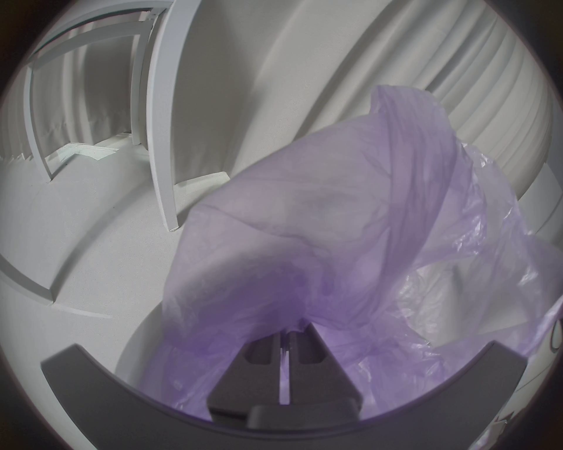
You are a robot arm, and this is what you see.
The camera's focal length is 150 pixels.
Check whether the distance from the camera to the spot at [238, 167] exceeds 60 cm. (yes/no) -> No
Find the depth of the spot at [290, 120]. -> Close to 25.4 cm.
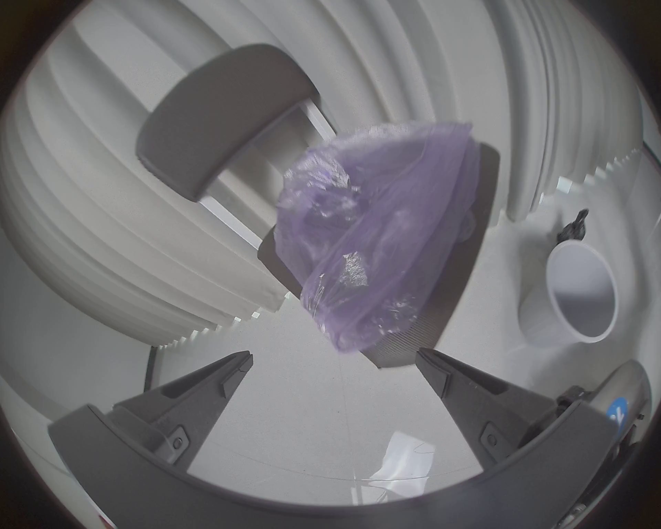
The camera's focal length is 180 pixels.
Check whether the distance from the camera to the spot at [403, 390] exceeds 22 cm. (yes/no) -> Yes
Find the depth of the spot at [306, 138]. -> Close to 42.1 cm.
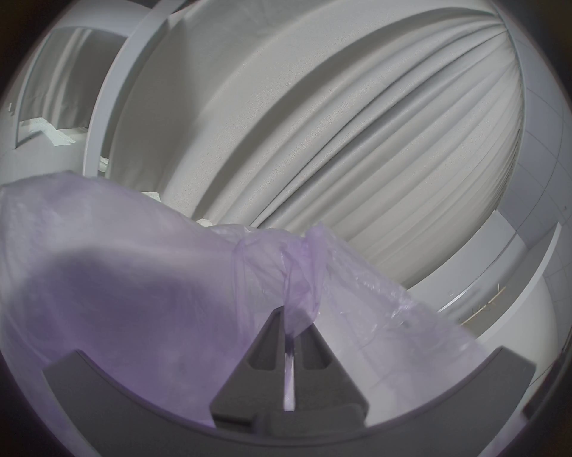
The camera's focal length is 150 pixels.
Check whether the distance from the camera to the spot at [345, 155] exceeds 15 cm. (yes/no) -> Yes
Find the depth of the spot at [274, 141]. -> Close to 33.5 cm.
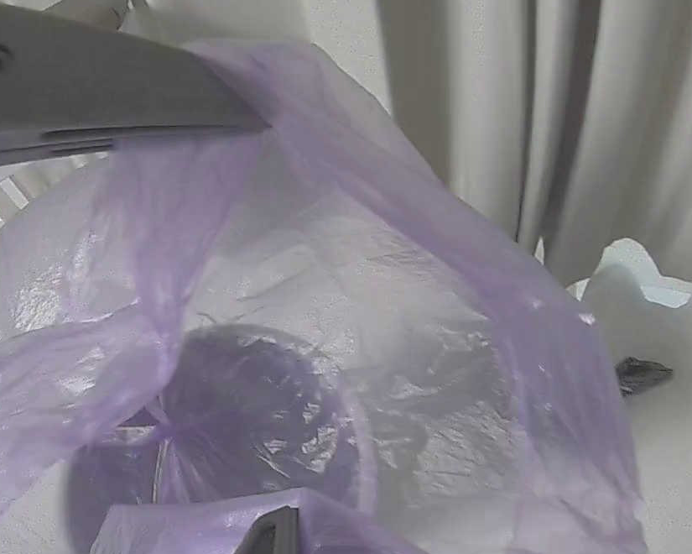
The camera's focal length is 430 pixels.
Check whether the distance from the camera to the spot at [349, 13] exceeds 83 cm. (yes/no) -> No
Find the depth of the spot at [62, 116]. -> Close to 7.1 cm.
